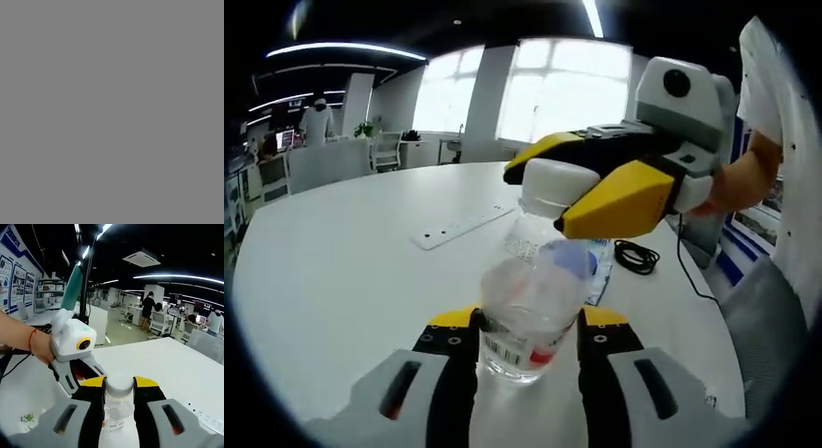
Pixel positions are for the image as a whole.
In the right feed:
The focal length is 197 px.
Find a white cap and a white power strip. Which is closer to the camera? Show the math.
White cap: pixel (544, 179), depth ≈ 7.2 cm
White power strip: pixel (461, 228), depth ≈ 37.7 cm
Comparison: 7.2 < 37.7
Closer: white cap
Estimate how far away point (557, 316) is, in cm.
8.5
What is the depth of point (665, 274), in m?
0.352
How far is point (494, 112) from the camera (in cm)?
263.0
